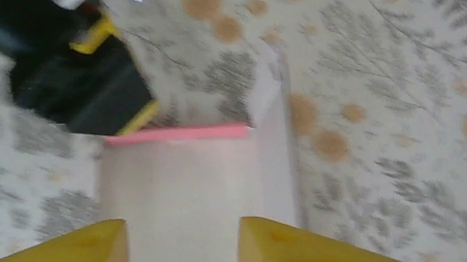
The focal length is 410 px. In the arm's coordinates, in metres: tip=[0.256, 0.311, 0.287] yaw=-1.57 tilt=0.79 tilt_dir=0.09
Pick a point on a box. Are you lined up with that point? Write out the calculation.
Box: at (176, 197)
Spot straight below the gripper: (209, 232)
Gap right in the image ≈ -0.028 m
Gap up in the image ≈ 0.030 m
Image right, in the arm's axes = (cos(yaw), sin(yaw)) = (cos(-1.57), sin(-1.57)) = (0.001, -1.000)
Image up, in the arm's axes = (-sin(yaw), cos(yaw)) = (1.000, 0.001)
Move = gap right × image right + gap up × image up = -0.028 × (0.001, -1.000) + 0.030 × (1.000, 0.001) = (0.030, 0.028) m
New position = tip + move = (0.256, 0.311) + (0.030, 0.028) = (0.286, 0.339) m
Length of the move = √(0.030² + 0.028²) = 0.041 m
Lined up (within 0.02 m)? 0.041 ≥ 0.02, so no
